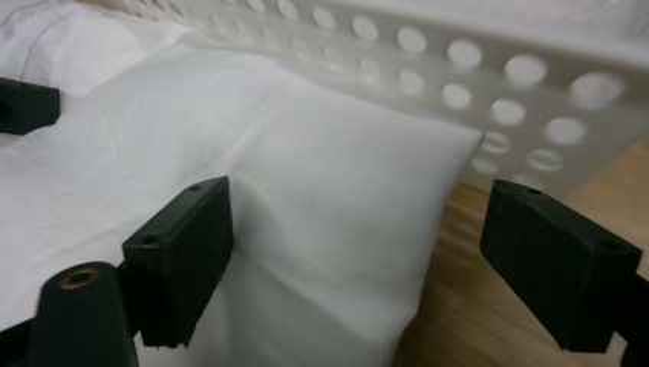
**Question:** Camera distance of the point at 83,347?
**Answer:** roughly 0.048 metres

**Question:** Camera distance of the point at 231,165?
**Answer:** roughly 0.136 metres

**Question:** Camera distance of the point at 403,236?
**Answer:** roughly 0.097 metres

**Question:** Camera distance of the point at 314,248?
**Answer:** roughly 0.098 metres

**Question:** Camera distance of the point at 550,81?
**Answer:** roughly 0.080 metres

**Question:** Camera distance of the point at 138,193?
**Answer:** roughly 0.143 metres

